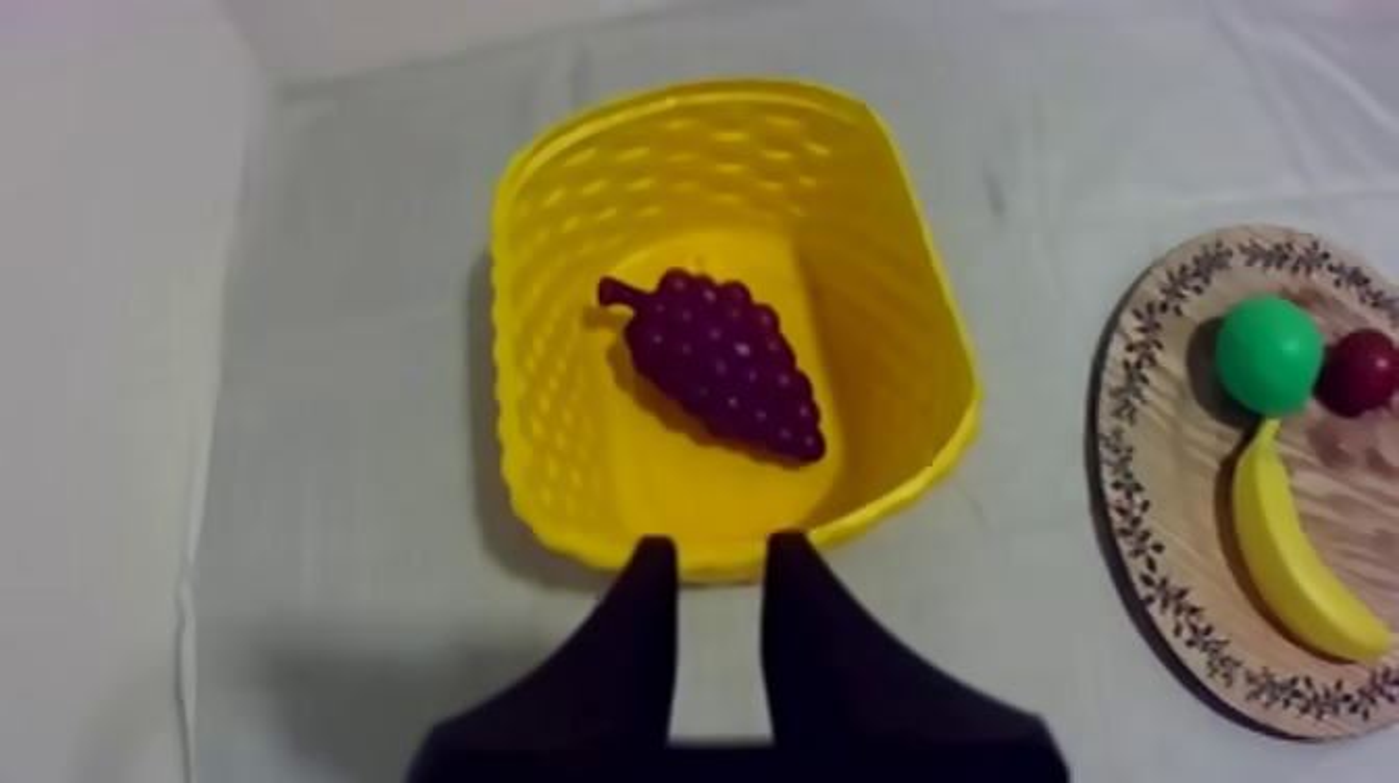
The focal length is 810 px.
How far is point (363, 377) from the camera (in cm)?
46.4
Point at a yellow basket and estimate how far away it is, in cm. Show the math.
Position in the image: (546, 417)
Edges: (497, 392), (939, 266)
Apparent span = √((939 - 497)² + (392 - 266)²) = 460 px
Real span ≈ 19.4 cm
Distance = focal length · real span / apparent span = 810 · 19.4 / 460 = 34.2 cm
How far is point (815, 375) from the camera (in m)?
0.433
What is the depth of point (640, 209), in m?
0.449
